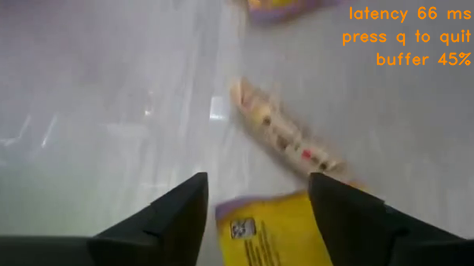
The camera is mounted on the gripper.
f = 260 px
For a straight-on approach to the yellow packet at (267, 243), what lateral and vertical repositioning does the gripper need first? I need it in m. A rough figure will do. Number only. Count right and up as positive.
+0.00, -0.03
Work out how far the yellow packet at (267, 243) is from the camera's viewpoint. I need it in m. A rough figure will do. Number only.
0.12
